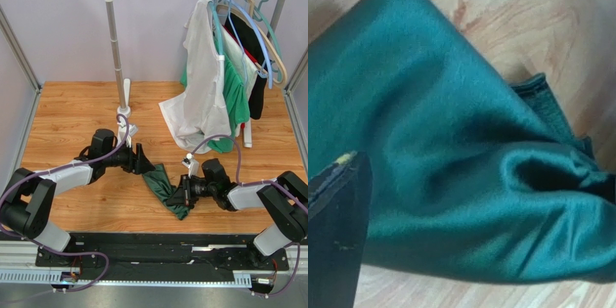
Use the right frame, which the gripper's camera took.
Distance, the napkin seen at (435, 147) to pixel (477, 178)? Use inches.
0.7 in.
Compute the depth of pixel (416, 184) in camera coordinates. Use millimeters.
222 mm.
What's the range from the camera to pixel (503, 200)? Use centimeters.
22.2 cm.
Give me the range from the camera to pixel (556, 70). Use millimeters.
288 mm.
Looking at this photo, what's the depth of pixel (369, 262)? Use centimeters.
22.0 cm.
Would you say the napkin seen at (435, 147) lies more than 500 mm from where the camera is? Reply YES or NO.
NO.
